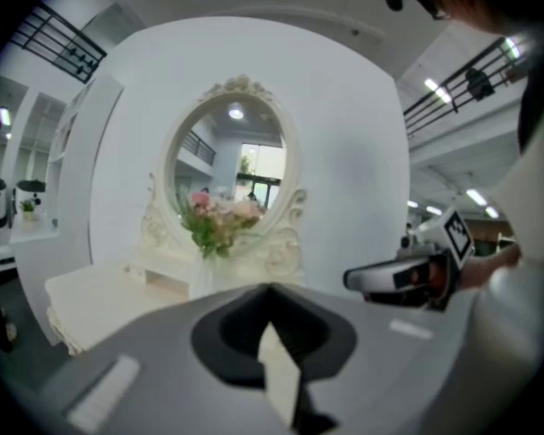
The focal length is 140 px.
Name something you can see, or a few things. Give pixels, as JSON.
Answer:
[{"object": "mirror", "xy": [230, 160]}]

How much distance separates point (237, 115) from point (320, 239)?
1.924ft

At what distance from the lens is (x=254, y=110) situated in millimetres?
454

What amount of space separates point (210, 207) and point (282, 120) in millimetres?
389

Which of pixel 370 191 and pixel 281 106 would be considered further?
pixel 370 191

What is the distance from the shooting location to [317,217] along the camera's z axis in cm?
48.1

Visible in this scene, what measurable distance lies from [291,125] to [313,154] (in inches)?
5.22

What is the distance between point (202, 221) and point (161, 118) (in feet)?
2.081

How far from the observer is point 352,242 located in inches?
19.03

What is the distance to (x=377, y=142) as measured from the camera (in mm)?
466

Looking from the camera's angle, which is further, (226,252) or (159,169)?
(159,169)

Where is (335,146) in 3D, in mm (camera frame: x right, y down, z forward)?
(246, -270, 468)

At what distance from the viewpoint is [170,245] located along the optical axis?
453mm

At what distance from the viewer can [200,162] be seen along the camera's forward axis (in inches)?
19.02

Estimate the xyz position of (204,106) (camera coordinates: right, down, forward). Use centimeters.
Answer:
(-27.0, -45.1, 42.9)

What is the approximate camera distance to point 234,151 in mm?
479

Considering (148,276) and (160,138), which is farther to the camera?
(160,138)

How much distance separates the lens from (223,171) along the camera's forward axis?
484 mm
